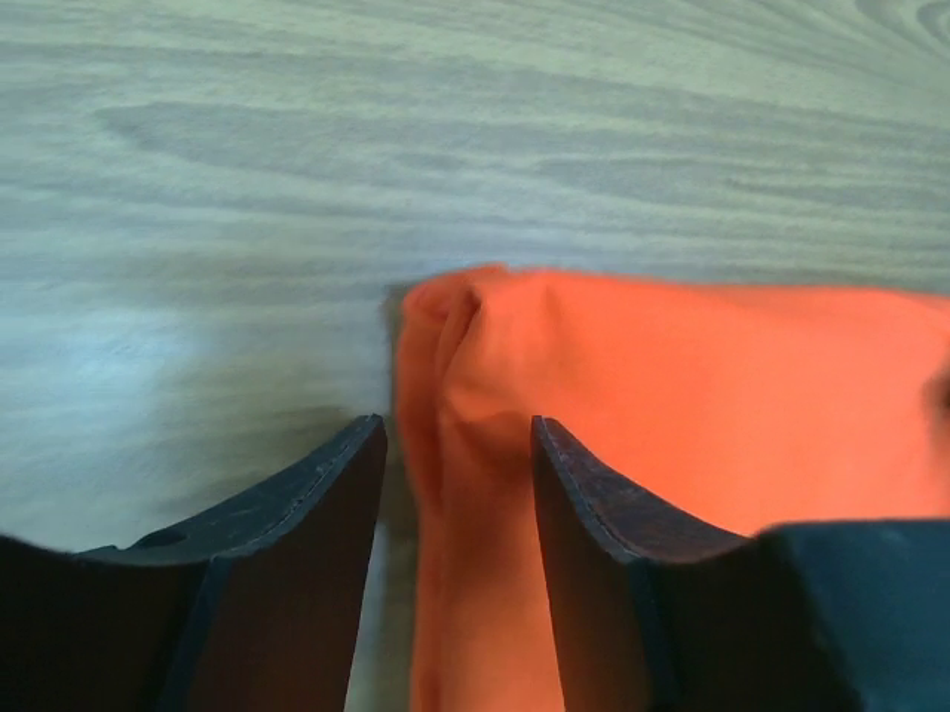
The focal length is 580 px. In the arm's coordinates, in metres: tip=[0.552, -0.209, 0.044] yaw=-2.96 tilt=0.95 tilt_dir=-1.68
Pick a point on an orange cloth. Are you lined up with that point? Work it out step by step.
Orange cloth: at (763, 407)
Going straight down, the gripper lands at: (450, 425)
Gap right in the picture ≈ 0.112 m
Gap up in the picture ≈ 0.002 m
Picture right, in the arm's axes = (cos(yaw), sin(yaw)) = (cos(-2.96), sin(-2.96)) = (-0.984, -0.181)
Picture up, in the arm's axes = (-sin(yaw), cos(yaw)) = (0.181, -0.984)
Move = gap right × picture right + gap up × picture up = 0.112 × (-0.984, -0.181) + 0.002 × (0.181, -0.984) = (-0.110, -0.022) m
Goal = tip + move = (0.552, -0.209) + (-0.110, -0.022) = (0.442, -0.231) m
Length of the move = √((-0.110)² + (-0.022)²) = 0.112 m
Lined up (within 0.02 m)? 0.112 ≥ 0.02, so no
